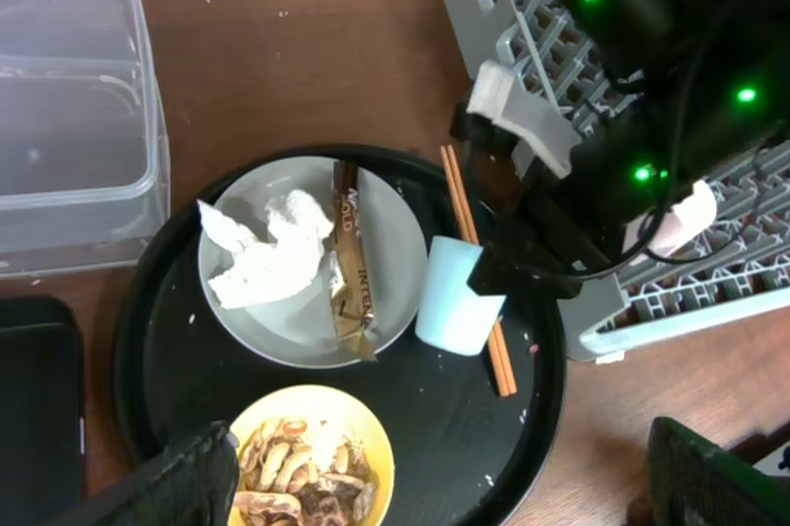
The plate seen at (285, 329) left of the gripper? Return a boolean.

True

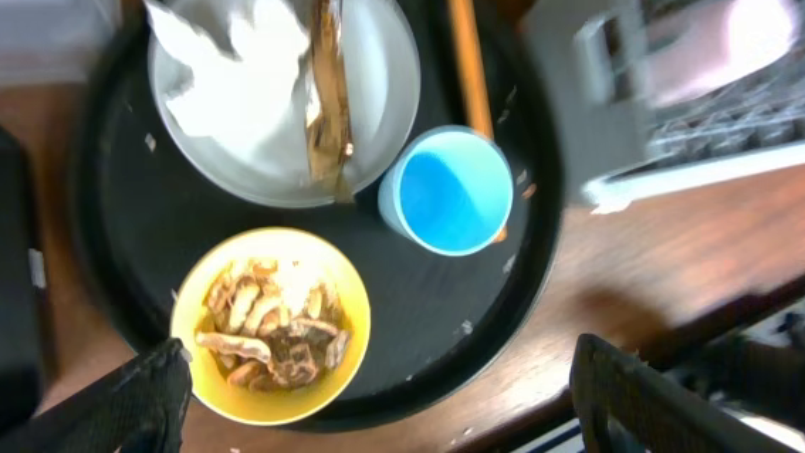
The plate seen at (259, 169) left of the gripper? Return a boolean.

True

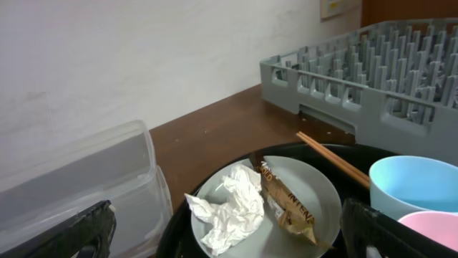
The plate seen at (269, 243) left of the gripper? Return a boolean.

False

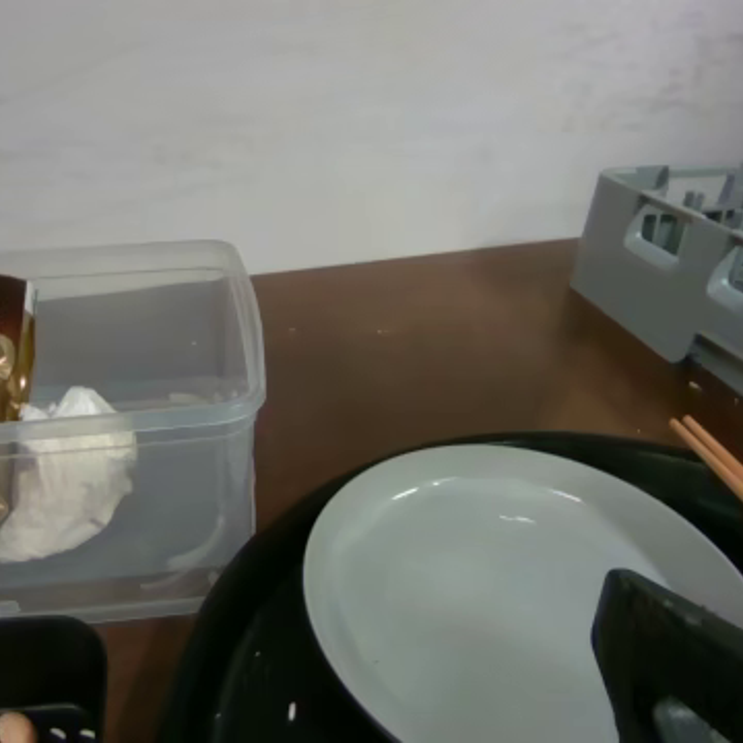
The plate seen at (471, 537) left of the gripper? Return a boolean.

False

